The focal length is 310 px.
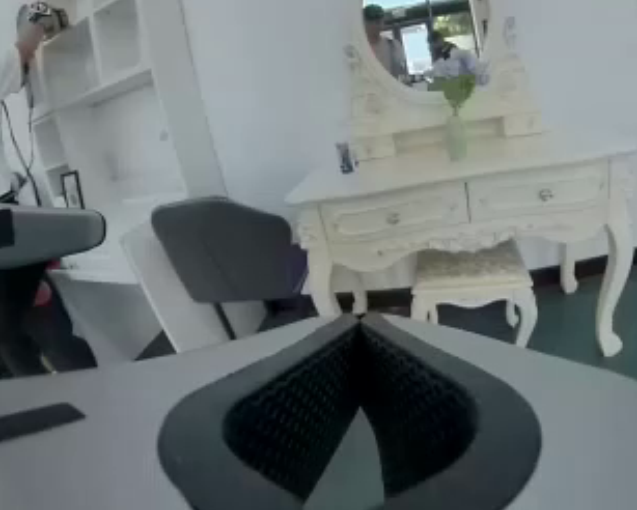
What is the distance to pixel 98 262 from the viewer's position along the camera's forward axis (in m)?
1.288

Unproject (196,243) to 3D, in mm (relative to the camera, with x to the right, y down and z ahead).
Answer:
(-420, -27, 1091)

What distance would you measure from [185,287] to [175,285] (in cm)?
10.2

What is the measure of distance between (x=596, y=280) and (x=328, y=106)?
59.43 inches

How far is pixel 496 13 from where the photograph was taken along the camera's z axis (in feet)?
2.553

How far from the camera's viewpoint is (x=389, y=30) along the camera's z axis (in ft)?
3.158

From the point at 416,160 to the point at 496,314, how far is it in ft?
2.944

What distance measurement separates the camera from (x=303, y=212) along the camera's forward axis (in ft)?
3.127

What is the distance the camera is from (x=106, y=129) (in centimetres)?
160.6

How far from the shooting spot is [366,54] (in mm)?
987

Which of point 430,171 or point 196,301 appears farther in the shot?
point 196,301

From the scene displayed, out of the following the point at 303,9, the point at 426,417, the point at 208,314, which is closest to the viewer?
the point at 426,417

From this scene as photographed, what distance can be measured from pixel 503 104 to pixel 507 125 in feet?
0.319

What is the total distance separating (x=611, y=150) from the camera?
58.5 centimetres

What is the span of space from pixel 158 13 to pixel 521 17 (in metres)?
1.528

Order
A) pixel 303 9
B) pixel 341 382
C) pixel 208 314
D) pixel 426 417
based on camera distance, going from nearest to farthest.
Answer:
pixel 426 417, pixel 341 382, pixel 303 9, pixel 208 314

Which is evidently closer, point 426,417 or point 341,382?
point 426,417

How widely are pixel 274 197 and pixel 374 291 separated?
666 mm

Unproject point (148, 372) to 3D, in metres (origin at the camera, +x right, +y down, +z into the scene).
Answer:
(-0.046, 0.033, 0.085)

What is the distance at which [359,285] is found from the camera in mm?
1517

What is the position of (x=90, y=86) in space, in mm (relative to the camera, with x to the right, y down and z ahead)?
(-1310, -819, 1415)

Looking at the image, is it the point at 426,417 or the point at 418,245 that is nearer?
the point at 426,417

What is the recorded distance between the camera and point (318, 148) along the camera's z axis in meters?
1.320
